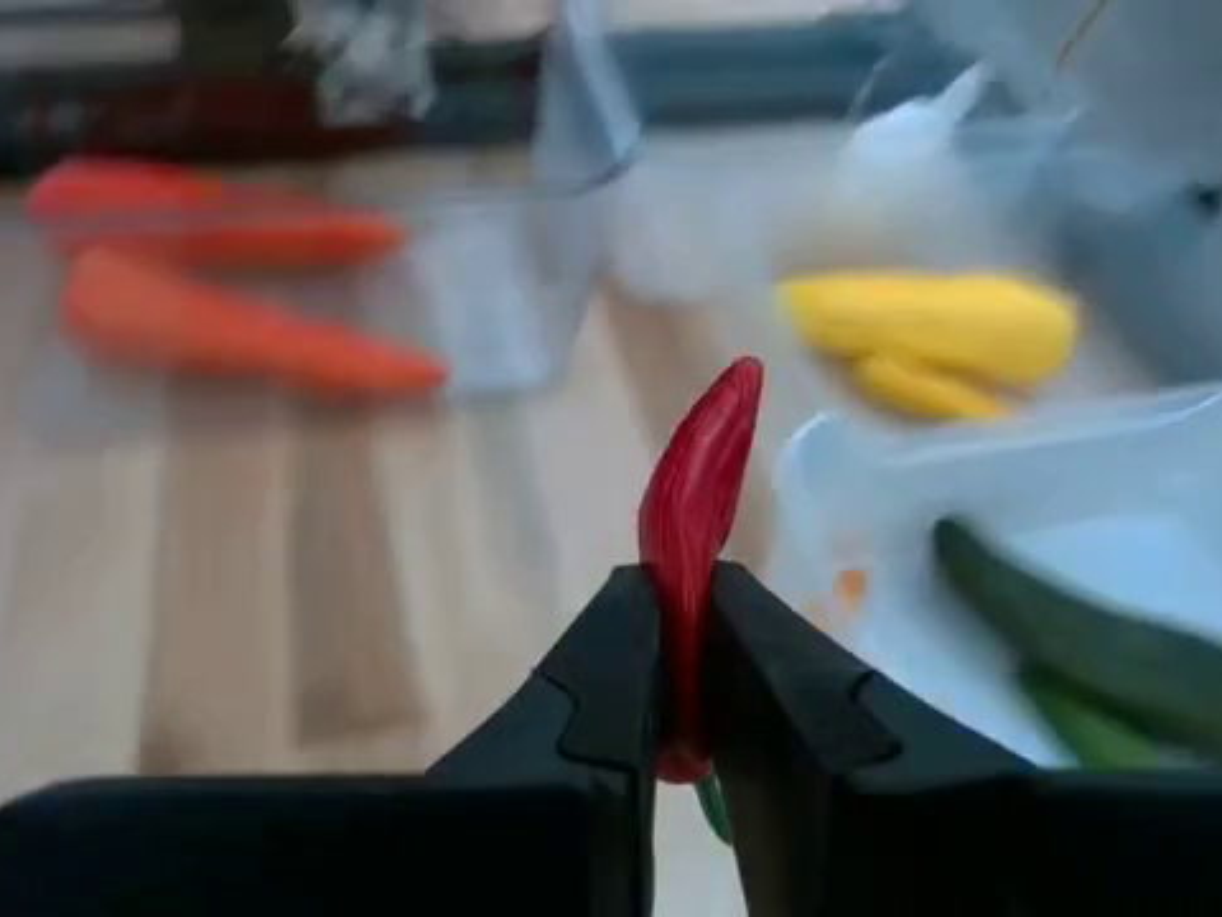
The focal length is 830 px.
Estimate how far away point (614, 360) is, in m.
0.342
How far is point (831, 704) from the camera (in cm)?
6.9
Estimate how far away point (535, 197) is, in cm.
39.8
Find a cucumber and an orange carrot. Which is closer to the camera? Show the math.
Cucumber: pixel (1174, 683), depth ~ 23.4 cm
Orange carrot: pixel (148, 319), depth ~ 30.3 cm
Comparison: 23.4 < 30.3
Closer: cucumber
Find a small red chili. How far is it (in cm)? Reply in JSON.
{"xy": [693, 495], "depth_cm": 10.3}
